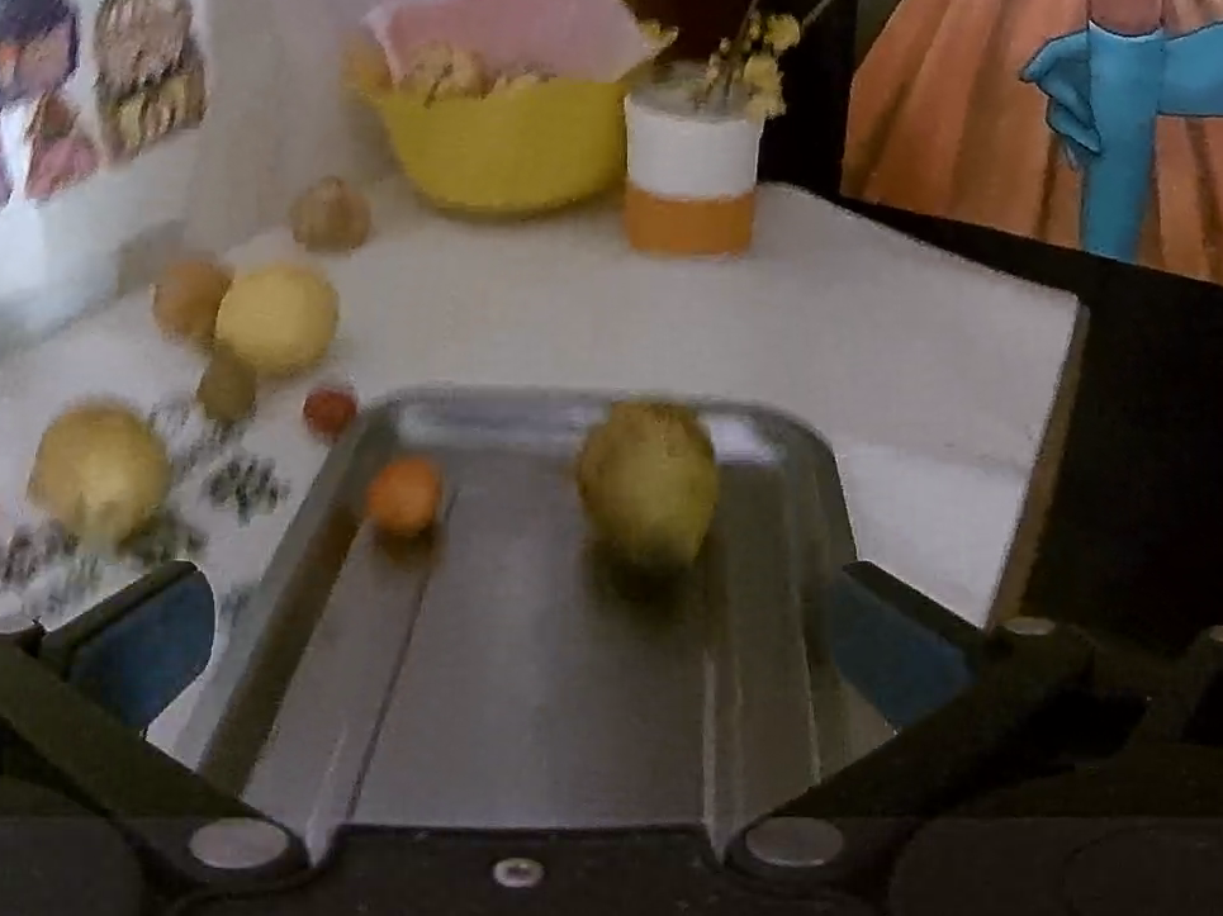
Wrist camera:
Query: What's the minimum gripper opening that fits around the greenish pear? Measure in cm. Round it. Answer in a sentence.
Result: The real-world width of the greenish pear is close to 5 cm.
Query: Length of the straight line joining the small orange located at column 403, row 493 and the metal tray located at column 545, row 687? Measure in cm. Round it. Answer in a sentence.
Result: The distance of the small orange from the metal tray is about 10 cm.
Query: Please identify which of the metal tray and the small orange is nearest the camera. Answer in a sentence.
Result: Of the metal tray and the small orange, nearest the camera position is the metal tray.
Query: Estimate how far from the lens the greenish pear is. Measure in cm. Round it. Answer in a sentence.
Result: Along the camera's viewing axis, the greenish pear is 32 cm out.
